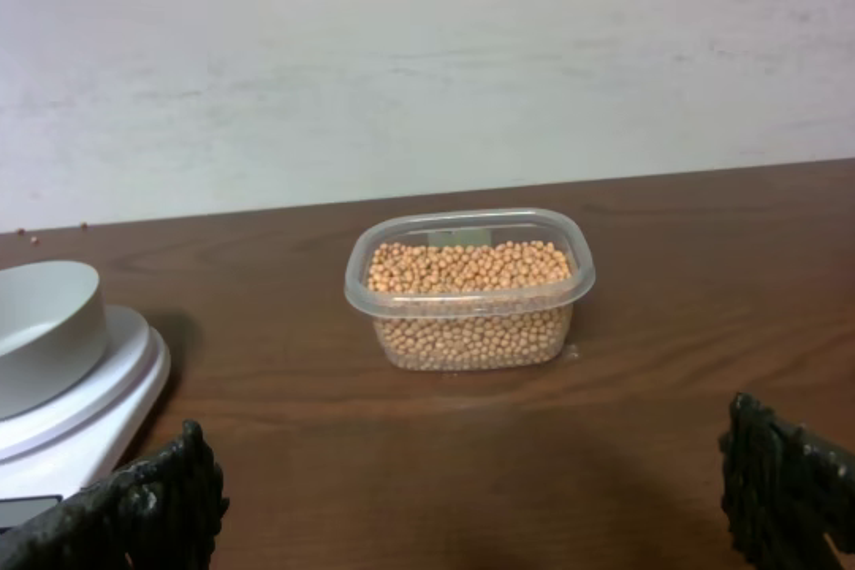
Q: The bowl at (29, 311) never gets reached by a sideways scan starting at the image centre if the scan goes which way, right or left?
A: right
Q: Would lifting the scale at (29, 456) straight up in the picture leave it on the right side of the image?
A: no
